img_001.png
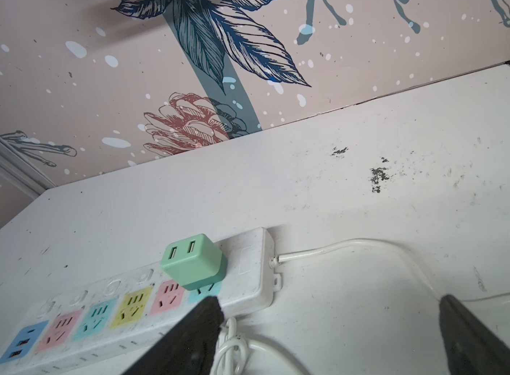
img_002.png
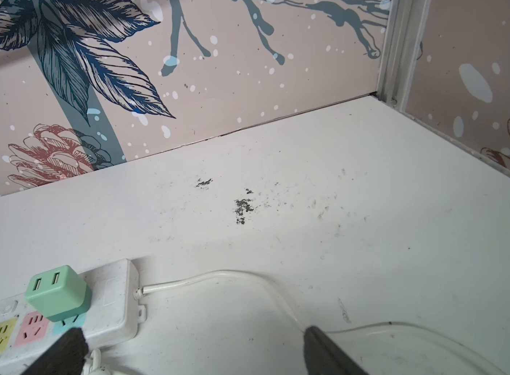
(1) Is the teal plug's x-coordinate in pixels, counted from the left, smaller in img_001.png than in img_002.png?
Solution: no
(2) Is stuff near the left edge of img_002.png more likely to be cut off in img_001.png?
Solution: no
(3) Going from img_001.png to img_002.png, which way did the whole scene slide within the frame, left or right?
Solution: left
